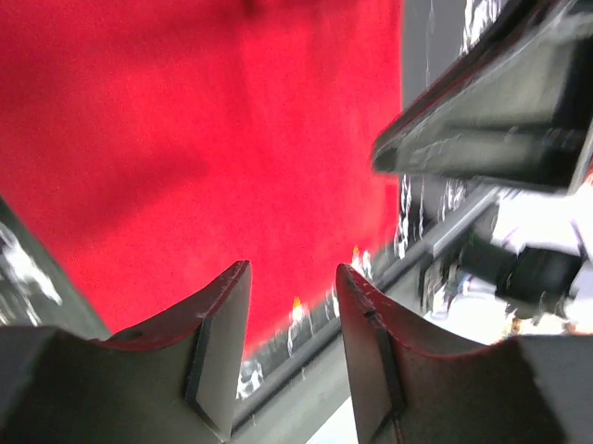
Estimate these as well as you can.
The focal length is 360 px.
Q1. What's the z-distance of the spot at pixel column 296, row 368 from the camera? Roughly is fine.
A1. Roughly 35 centimetres

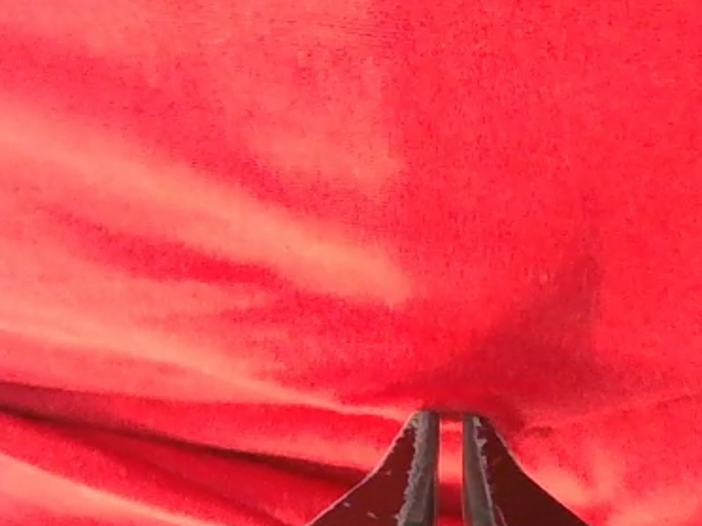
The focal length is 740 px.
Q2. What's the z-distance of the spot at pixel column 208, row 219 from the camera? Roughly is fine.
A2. Roughly 17 centimetres

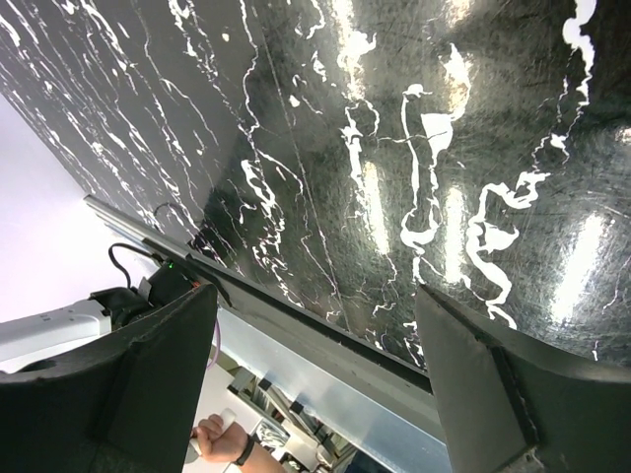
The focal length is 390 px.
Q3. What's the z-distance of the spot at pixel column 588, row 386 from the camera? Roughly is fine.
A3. Roughly 5 centimetres

